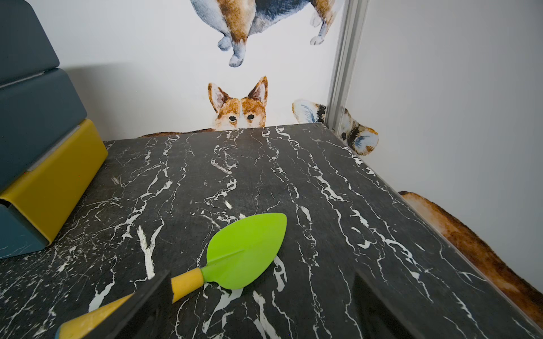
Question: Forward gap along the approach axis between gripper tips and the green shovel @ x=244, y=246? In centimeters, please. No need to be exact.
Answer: Still 10cm.

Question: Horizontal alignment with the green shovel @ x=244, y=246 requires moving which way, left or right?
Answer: Left, as far as I can tell.

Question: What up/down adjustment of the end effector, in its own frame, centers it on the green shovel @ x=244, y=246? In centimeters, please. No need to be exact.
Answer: It's 8cm down in the gripper's frame.

